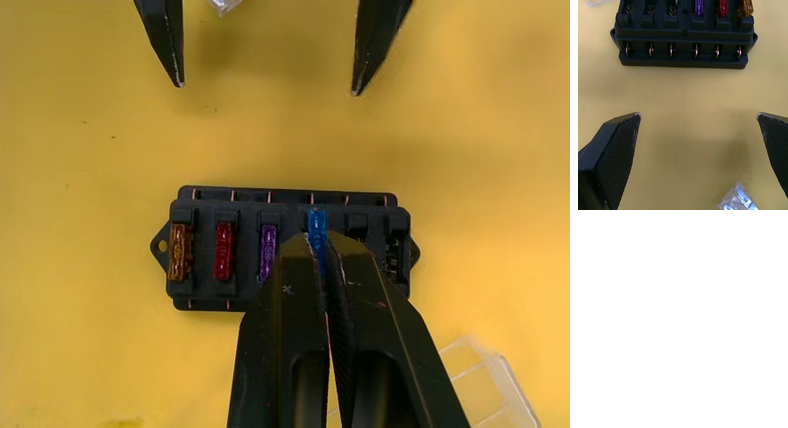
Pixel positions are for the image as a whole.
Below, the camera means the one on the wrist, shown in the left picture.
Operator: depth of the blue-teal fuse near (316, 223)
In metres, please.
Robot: 0.104 metres
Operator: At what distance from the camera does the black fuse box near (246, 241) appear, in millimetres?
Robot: 132 millimetres
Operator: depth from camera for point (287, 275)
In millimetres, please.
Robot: 70 millimetres
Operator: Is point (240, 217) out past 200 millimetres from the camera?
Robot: no
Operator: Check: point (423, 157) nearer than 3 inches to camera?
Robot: no
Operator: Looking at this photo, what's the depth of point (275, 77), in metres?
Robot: 0.151 metres
